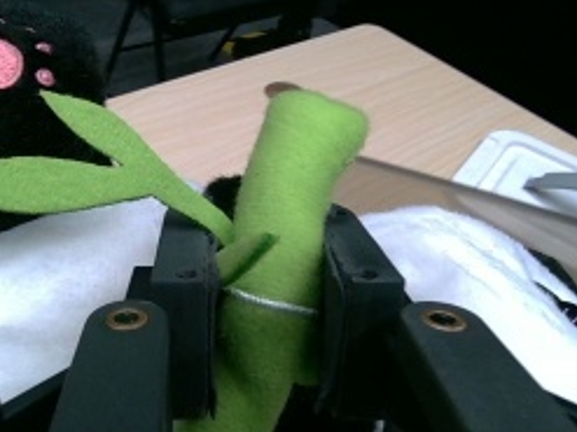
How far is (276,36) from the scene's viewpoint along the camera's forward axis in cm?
194.8

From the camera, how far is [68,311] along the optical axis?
8.5 cm

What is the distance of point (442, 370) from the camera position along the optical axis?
0.06m

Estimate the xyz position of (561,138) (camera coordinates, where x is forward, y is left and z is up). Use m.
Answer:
(0.640, -0.315, 0.090)

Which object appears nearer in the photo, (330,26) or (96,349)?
(96,349)

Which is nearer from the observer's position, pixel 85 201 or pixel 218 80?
pixel 85 201

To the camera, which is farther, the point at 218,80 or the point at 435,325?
the point at 218,80

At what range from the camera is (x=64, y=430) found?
0.05 meters

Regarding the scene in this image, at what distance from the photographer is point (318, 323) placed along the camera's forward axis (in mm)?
90

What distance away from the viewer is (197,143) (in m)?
0.51

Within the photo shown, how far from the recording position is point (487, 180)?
1.791 feet

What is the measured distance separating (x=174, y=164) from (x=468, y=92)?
0.41m

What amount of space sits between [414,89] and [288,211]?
61.2 cm

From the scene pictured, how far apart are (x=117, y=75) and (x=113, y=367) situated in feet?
5.60

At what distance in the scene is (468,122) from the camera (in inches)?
24.82

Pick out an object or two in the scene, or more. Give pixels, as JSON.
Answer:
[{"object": "green leaf", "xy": [59, 176]}]

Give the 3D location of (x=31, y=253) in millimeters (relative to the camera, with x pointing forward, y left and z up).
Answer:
(91, 49, -7)

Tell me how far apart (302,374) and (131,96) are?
0.51 meters
